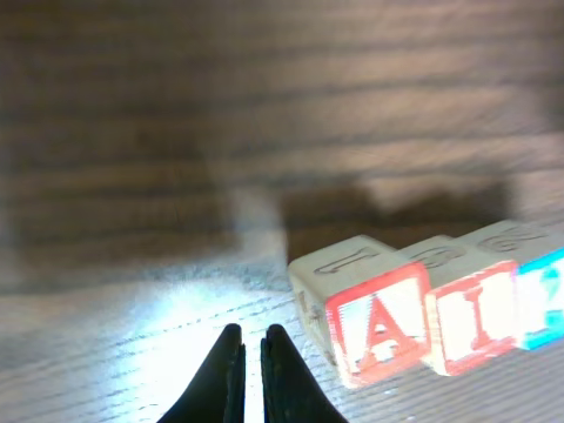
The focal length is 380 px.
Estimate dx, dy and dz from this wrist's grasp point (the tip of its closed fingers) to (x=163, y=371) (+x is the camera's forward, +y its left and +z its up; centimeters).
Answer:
(2.5, 2.9, -1.8)

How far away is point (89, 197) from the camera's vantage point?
4.07 inches

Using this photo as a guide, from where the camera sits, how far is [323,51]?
0.387ft

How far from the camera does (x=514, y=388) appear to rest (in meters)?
0.173

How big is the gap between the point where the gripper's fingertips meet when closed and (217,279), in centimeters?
3.0

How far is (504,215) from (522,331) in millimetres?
48

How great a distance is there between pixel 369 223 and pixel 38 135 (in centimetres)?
10.5

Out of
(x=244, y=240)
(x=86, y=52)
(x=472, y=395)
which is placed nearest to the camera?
(x=86, y=52)

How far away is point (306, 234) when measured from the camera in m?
0.127

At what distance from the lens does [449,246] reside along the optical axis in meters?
0.132

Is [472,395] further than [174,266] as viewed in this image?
Yes

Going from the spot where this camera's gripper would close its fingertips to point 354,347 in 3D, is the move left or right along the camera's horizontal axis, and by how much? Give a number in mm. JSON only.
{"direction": "right", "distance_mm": 28}

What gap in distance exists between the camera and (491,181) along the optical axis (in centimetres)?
14.8

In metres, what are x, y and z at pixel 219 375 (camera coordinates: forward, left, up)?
(0.069, 0.012, -0.030)

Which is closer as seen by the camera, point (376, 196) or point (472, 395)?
point (376, 196)

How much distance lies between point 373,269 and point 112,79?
89 millimetres

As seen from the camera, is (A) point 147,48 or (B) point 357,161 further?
(B) point 357,161

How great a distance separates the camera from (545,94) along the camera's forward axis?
14.9cm

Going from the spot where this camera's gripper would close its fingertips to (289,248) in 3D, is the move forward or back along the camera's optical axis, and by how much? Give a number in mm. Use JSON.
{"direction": "forward", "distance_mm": 31}

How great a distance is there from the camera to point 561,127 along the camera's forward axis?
15.4 cm

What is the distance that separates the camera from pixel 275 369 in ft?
0.236

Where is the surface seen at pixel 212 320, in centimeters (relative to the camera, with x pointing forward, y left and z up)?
(12.2, 2.3, -3.5)

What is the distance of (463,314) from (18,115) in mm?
134

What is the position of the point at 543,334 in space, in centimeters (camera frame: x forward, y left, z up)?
(12.7, -8.2, -3.9)

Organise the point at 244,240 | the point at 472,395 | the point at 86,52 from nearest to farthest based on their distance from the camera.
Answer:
the point at 86,52 < the point at 244,240 < the point at 472,395

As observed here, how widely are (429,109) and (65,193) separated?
0.119 meters
